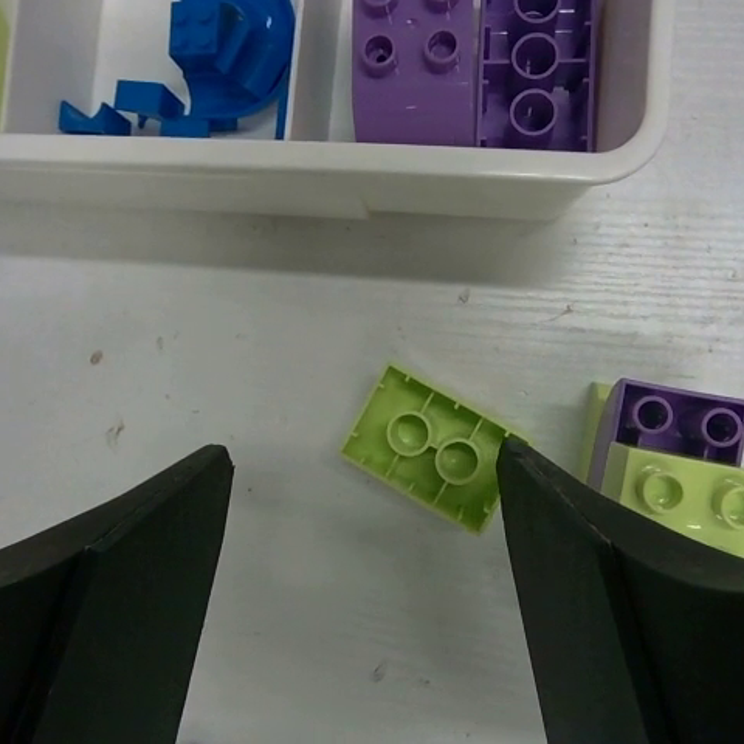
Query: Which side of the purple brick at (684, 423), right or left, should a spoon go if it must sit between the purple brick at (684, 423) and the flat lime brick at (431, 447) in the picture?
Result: Left.
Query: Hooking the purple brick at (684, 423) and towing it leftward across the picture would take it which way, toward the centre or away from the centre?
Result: Toward the centre.
